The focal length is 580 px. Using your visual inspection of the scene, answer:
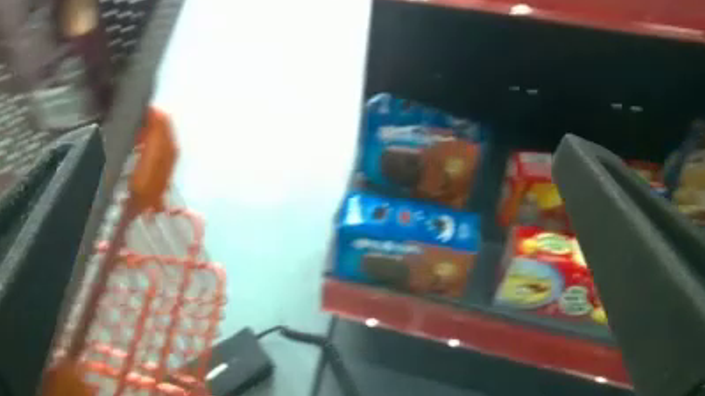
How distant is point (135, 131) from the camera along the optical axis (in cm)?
28.4

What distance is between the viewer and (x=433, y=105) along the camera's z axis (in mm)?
740

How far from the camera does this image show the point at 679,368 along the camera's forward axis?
0.094 m

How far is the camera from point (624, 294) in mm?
109
